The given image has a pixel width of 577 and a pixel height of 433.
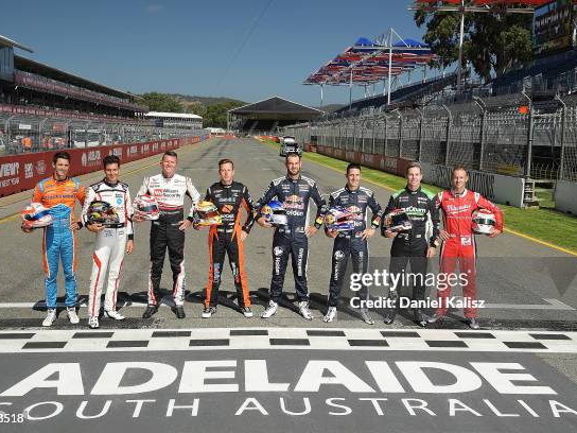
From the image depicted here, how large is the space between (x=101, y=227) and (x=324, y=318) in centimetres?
282

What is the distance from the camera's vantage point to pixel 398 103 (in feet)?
224

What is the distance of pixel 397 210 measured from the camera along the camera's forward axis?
664 centimetres

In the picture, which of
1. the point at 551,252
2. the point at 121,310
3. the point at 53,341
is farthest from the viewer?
the point at 551,252

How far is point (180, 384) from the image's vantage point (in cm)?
489

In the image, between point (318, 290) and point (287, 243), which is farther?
point (318, 290)

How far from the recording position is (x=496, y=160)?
19137 mm

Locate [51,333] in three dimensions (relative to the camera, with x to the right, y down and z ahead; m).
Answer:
(-2.60, 1.29, 6.16)

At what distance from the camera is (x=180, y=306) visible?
6803mm

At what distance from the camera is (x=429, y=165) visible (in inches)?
971

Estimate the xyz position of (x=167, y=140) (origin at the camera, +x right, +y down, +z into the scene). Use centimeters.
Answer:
(-1258, -786, 5829)

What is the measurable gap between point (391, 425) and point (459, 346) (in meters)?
2.03

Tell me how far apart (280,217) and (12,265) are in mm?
5146

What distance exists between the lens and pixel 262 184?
905 inches

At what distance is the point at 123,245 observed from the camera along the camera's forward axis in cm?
662

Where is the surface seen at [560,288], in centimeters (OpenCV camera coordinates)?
(403, 106, 844)

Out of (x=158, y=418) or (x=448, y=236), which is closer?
(x=158, y=418)

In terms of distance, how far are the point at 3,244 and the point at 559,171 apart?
576 inches

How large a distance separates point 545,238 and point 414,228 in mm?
7233

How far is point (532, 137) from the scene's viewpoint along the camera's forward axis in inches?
671

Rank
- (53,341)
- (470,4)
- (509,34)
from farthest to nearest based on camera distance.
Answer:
(509,34)
(470,4)
(53,341)

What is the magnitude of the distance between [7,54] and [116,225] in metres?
65.9

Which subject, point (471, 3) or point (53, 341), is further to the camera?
point (471, 3)
